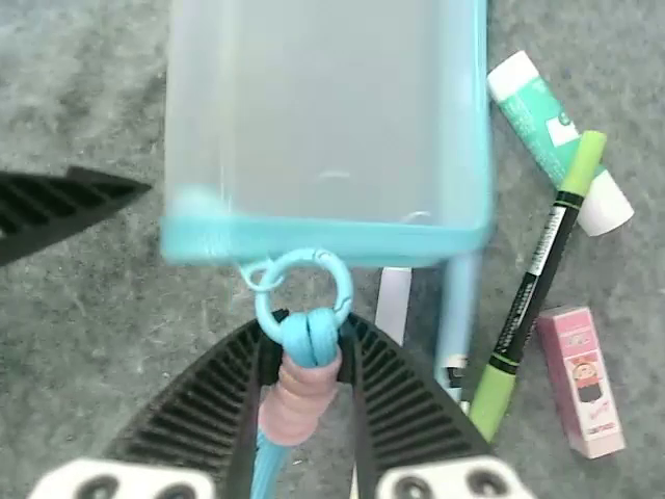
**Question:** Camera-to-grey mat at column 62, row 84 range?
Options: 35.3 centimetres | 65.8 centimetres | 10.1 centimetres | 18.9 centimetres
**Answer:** 18.9 centimetres

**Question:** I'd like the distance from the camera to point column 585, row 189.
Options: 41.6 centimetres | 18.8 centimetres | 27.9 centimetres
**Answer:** 18.8 centimetres

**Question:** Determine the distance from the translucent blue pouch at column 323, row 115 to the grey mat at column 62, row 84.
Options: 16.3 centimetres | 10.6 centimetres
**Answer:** 10.6 centimetres

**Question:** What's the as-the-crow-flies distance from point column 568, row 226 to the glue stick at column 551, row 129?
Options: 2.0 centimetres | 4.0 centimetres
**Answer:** 4.0 centimetres

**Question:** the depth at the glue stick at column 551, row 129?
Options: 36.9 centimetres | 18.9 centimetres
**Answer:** 18.9 centimetres

